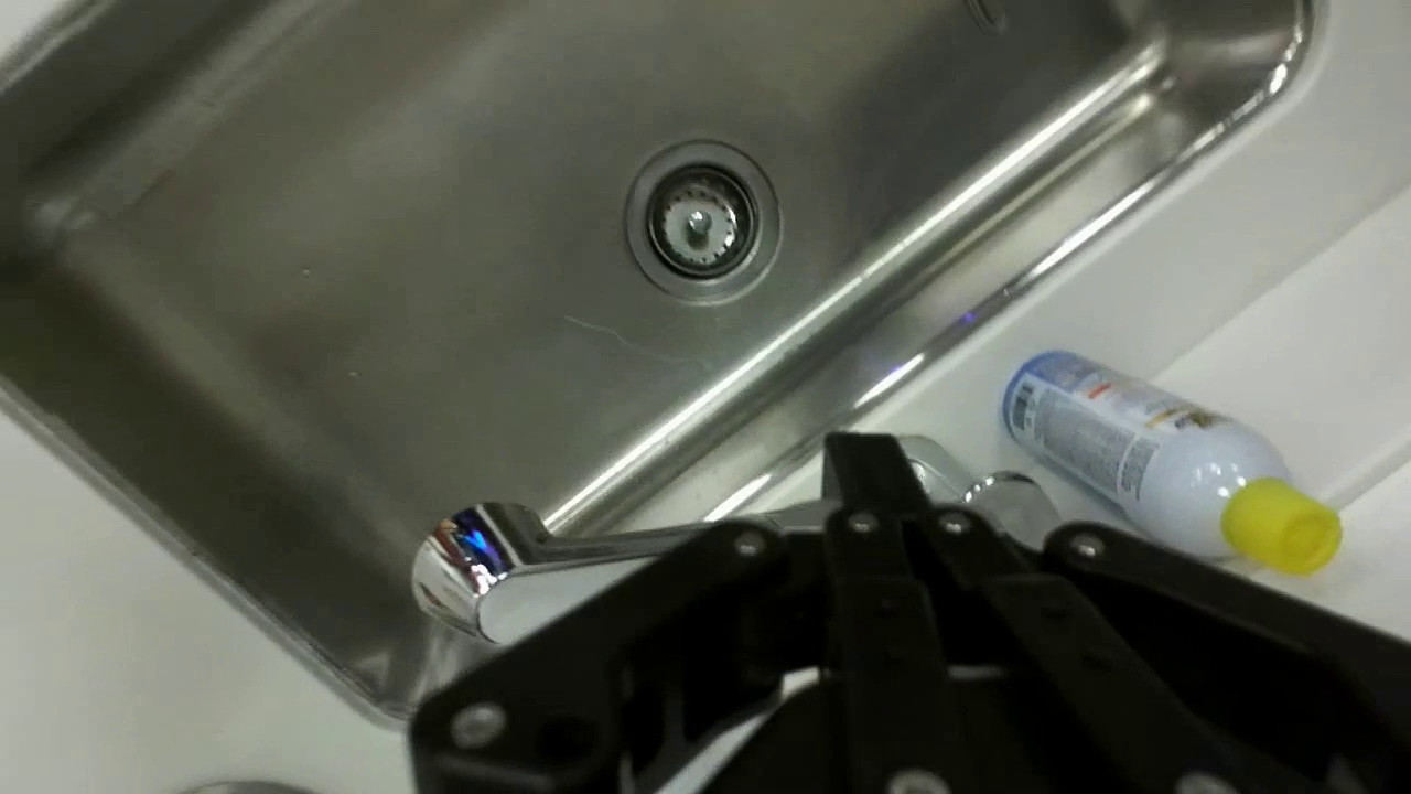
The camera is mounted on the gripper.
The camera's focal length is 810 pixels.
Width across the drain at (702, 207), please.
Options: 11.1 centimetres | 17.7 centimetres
11.1 centimetres
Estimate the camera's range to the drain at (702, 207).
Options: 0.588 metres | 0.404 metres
0.588 metres
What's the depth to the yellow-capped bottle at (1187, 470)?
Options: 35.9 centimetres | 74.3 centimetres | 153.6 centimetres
35.9 centimetres
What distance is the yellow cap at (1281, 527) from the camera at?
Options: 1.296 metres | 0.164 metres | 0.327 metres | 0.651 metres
0.327 metres
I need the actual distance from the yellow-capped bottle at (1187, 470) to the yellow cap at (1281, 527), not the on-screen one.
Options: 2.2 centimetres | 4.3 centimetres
4.3 centimetres
